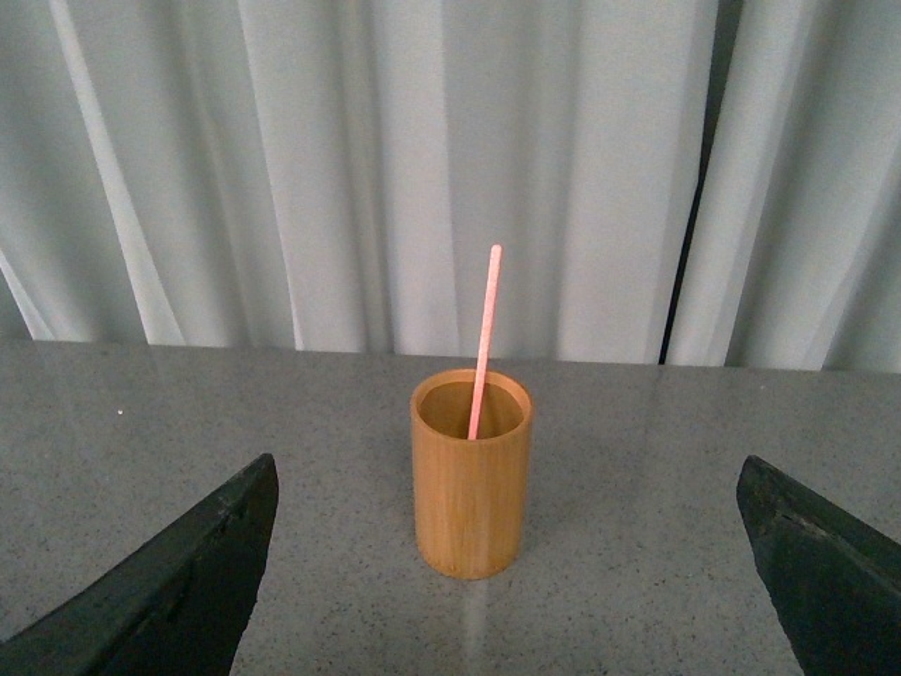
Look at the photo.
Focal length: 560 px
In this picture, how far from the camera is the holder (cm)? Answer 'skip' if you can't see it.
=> Approx. 34.7 centimeters
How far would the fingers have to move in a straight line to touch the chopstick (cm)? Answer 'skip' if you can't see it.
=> Approx. 29.7 centimeters
